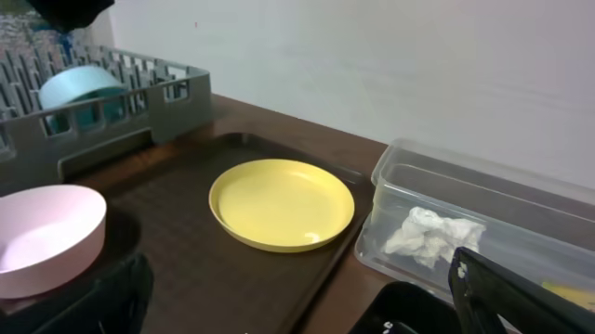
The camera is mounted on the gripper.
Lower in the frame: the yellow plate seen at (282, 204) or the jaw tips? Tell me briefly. In the frame, the jaw tips appear lower than the yellow plate seen at (282, 204).
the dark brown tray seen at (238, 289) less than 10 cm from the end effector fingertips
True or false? False.
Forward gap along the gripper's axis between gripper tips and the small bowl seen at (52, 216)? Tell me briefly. 19.2 cm more.
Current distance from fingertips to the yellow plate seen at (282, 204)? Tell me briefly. roughly 30.5 cm
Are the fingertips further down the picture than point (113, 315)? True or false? False.
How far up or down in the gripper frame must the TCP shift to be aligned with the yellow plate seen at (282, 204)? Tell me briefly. Go 14.1 cm down.
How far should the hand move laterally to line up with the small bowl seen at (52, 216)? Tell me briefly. My estimate is 25.9 cm to the left.
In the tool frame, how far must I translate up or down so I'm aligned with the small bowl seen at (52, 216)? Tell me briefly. Move 11.0 cm down.
